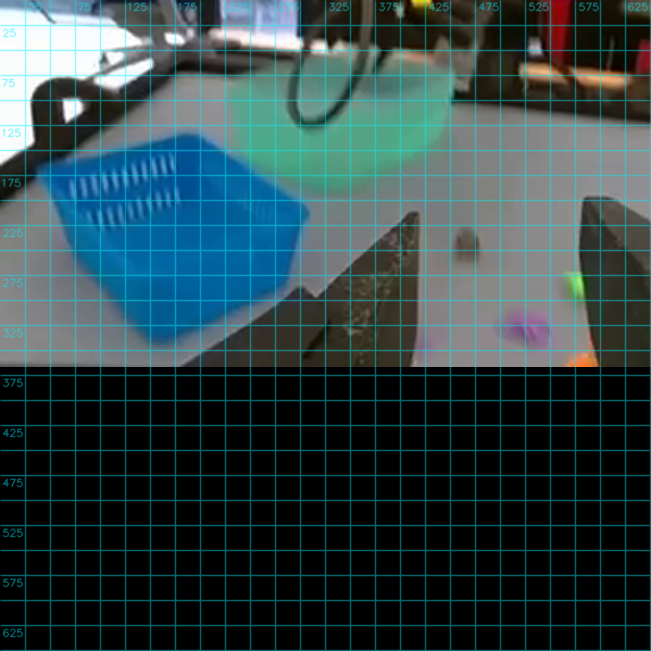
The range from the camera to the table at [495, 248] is 19.9 inches.
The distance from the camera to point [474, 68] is 30.4 inches.
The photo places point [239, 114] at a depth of 23.9 inches.
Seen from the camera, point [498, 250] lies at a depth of 19.8 inches.
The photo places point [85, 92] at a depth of 27.1 inches.
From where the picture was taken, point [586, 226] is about 3.8 inches away.
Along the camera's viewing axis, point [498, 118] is 28.5 inches out.
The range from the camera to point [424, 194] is 22.8 inches.
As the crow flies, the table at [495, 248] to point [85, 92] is 16.3 inches.
